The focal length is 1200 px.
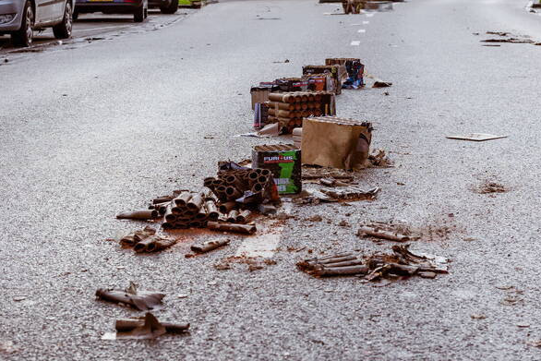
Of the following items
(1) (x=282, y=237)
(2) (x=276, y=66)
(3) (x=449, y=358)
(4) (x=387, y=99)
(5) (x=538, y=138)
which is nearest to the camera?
(3) (x=449, y=358)

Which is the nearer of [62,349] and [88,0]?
[62,349]

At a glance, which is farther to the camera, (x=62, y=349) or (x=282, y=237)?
(x=282, y=237)

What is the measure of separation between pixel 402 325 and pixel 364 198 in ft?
7.35

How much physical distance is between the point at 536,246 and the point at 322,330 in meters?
1.54

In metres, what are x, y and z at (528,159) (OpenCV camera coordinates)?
(1.63, -0.13, 7.53)

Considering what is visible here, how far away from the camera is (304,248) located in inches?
204

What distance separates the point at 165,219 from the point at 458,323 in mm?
1959

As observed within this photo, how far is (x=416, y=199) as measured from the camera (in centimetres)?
625

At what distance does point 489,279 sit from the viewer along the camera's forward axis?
464 centimetres

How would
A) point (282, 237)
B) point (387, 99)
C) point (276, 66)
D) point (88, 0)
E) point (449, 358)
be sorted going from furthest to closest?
point (88, 0) > point (276, 66) > point (387, 99) > point (282, 237) > point (449, 358)

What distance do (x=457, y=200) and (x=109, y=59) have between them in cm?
1053

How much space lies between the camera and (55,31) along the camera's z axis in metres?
21.5

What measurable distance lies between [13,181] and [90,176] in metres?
0.43

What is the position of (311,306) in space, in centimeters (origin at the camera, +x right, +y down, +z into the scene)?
(15, 45, 431)

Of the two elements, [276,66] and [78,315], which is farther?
[276,66]

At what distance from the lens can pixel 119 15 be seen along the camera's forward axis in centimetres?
3339

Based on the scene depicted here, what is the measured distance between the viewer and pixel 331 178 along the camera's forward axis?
6750mm

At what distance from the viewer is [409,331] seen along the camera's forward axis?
13.1ft

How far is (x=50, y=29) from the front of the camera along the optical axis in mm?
25878

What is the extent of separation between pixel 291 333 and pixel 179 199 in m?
1.89

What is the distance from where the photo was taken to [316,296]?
4.43 m

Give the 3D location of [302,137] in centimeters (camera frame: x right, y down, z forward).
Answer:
(19, -26, 732)
